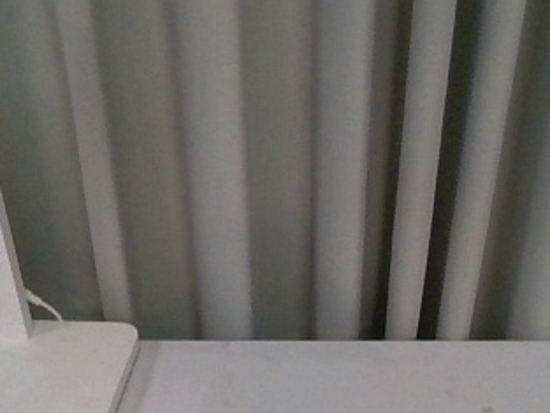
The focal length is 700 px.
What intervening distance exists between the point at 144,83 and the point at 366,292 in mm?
255

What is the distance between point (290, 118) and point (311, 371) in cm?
20.0

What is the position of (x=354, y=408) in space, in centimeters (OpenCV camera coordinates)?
(5.9, 14.9, 50.5)

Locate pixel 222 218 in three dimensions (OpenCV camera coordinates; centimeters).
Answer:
(-4.3, 1.1, 57.6)

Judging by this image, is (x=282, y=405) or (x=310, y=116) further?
(x=310, y=116)

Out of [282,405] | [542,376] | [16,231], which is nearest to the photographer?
[282,405]

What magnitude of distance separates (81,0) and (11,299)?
22.9 centimetres

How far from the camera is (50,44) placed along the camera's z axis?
0.55 m

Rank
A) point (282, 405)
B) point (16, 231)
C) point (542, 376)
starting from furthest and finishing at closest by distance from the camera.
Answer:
point (16, 231)
point (542, 376)
point (282, 405)

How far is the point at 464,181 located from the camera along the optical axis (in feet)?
1.80

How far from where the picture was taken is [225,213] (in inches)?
22.63

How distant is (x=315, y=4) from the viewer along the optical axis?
52.7cm

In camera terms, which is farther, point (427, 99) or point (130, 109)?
point (130, 109)

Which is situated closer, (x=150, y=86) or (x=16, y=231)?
(x=150, y=86)

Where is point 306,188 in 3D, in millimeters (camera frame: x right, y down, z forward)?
(26, -13, 582)

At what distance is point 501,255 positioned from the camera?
0.60 metres

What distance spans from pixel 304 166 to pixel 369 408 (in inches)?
7.83

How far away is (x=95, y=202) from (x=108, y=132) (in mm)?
58

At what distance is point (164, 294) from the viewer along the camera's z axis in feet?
2.05

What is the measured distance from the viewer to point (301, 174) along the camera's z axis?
57.7 centimetres

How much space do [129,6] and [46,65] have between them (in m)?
0.08

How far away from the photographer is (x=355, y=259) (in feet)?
1.91

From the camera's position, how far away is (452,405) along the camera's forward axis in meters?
0.51
